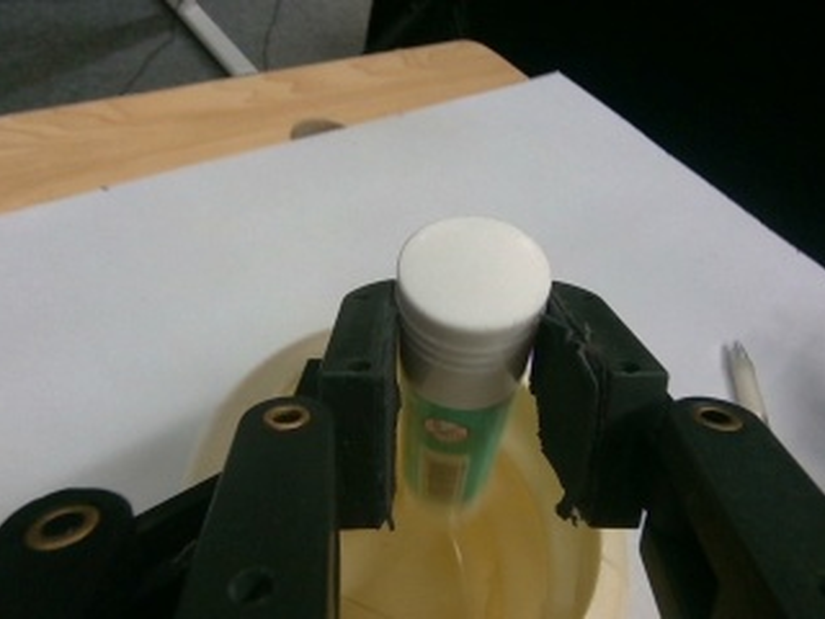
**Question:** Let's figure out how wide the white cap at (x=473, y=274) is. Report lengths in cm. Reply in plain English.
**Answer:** The span of the white cap at (x=473, y=274) from edge to edge is 2.3 centimetres.

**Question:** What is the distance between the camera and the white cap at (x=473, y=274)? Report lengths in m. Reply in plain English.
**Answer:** The camera is separated from the white cap at (x=473, y=274) by 0.094 metres.

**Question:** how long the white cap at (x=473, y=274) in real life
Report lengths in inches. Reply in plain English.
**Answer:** Lengthwise, the white cap at (x=473, y=274) comes in at around 1.4 inches.

